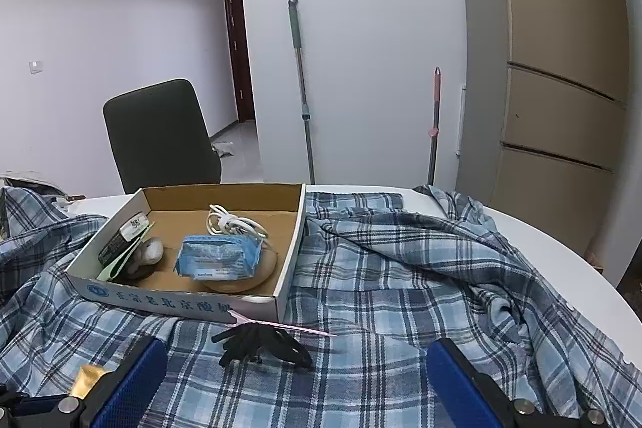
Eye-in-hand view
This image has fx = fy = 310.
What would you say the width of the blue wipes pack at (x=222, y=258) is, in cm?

About 4.1 centimeters

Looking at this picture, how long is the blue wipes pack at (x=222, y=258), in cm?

About 7.5 centimeters

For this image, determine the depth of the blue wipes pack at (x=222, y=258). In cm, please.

About 26.6 centimeters

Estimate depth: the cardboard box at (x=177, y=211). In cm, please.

About 41.7 centimeters

